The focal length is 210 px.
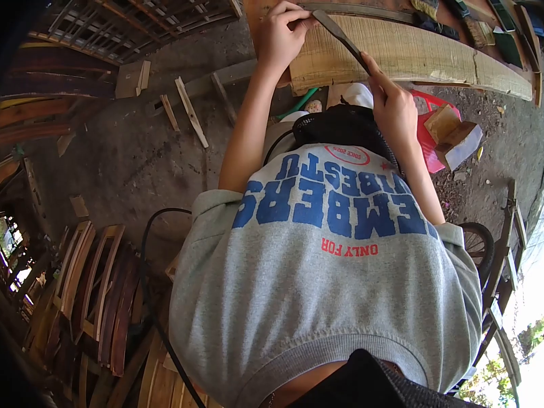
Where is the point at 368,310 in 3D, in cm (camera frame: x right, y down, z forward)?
(7.9, 9.1, 14.6)

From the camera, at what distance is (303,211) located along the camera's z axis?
19.0 centimetres

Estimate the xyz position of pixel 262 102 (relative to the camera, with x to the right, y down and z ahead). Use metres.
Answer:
(-0.016, -0.143, 0.271)

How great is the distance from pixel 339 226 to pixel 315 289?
71 mm

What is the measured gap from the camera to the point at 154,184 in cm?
145.1

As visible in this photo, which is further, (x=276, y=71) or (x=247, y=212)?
(x=276, y=71)

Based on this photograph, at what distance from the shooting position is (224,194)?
296mm

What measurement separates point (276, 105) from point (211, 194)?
100.8cm

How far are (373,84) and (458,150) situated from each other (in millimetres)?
639

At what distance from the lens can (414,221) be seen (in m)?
0.17

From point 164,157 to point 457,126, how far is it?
1746mm

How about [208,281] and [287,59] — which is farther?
[287,59]

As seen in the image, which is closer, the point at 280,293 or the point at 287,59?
the point at 280,293

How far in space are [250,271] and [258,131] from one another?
8.36 inches

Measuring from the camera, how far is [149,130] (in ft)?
4.15

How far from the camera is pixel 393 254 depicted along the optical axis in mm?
169

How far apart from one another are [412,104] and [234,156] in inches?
10.78

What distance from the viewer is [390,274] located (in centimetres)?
16.2

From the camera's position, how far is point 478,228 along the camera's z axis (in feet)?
2.93

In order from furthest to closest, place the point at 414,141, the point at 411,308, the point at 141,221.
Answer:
1. the point at 141,221
2. the point at 414,141
3. the point at 411,308

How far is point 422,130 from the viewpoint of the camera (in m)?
0.66

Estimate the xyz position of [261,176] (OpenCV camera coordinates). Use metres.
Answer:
(-0.013, -0.032, 0.249)

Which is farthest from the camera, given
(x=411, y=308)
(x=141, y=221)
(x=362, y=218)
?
(x=141, y=221)
